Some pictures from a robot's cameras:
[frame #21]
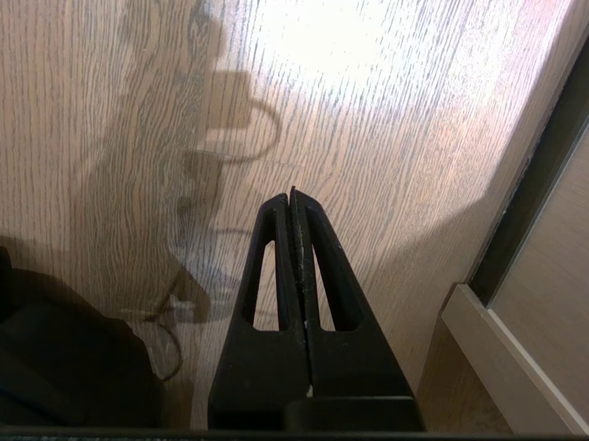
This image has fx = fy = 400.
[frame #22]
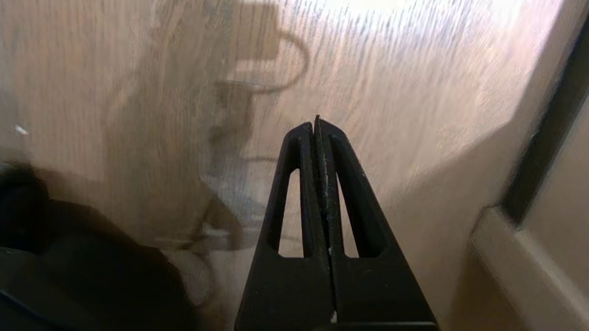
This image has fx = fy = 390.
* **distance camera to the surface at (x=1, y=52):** 42.5 cm
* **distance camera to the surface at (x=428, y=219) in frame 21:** 52.3 cm
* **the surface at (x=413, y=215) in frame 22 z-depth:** 55.5 cm
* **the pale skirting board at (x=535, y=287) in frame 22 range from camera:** 42.7 cm
